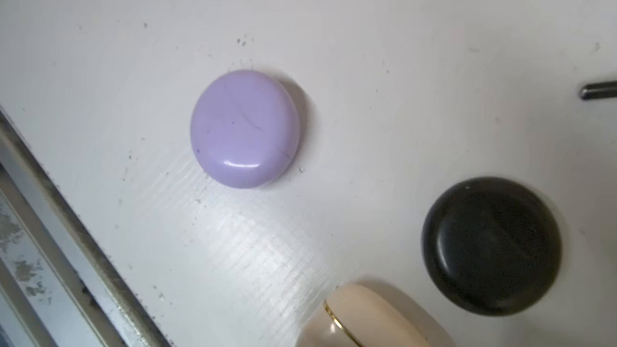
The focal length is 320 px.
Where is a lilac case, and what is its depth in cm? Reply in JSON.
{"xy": [245, 127], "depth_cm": 13.4}
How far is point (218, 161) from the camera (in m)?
0.135
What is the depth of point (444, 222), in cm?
12.0
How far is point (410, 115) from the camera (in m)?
0.144
